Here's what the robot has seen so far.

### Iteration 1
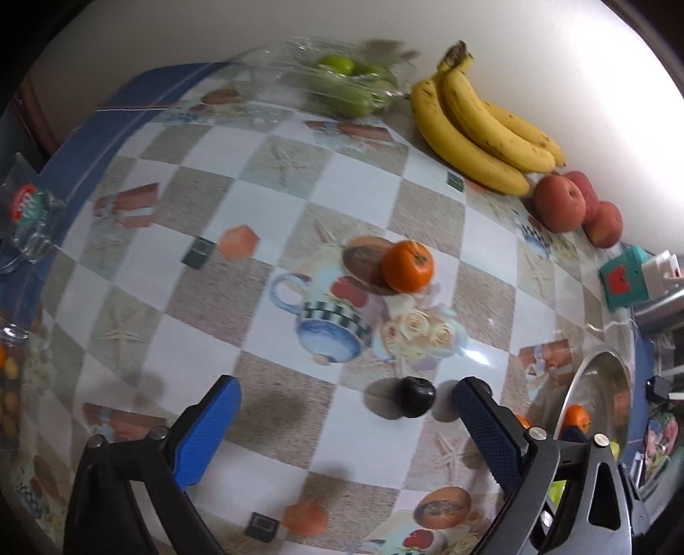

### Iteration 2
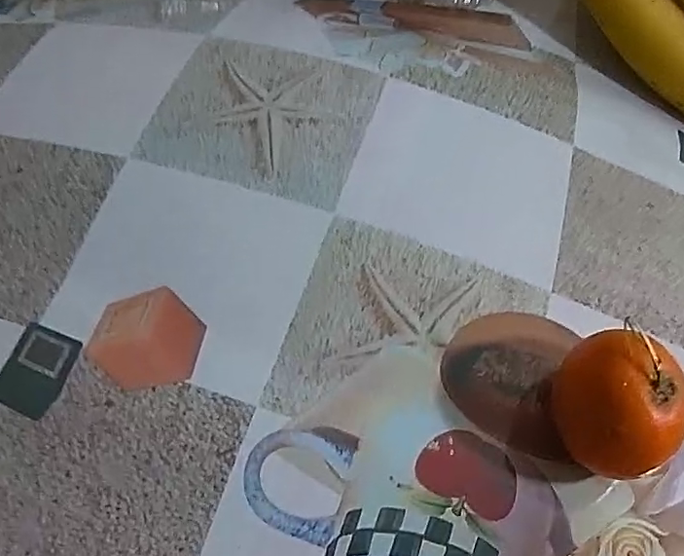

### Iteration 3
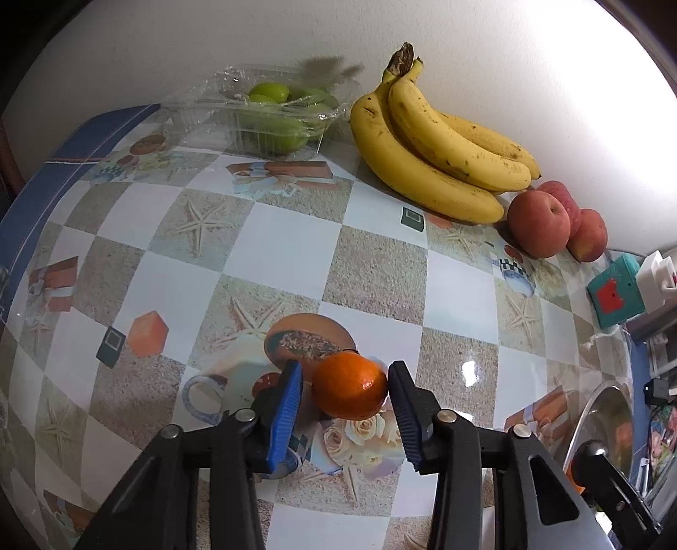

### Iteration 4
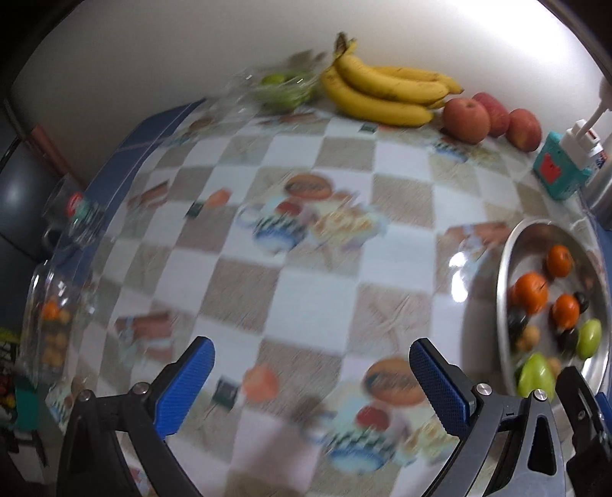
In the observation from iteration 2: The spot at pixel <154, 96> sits 0.193 metres from the camera.
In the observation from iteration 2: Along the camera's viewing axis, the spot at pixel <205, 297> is 0.158 metres out.
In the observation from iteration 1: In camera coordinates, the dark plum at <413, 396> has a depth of 0.149 metres.
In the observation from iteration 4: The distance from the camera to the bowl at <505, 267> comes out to 0.144 metres.
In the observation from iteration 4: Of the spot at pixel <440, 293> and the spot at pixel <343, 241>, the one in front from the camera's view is the spot at pixel <440, 293>.
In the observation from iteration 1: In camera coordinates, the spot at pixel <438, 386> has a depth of 0.174 metres.
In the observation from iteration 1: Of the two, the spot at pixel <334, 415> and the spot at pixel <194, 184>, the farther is the spot at pixel <194, 184>.
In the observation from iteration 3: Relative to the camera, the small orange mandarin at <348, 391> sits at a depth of 0.106 metres.
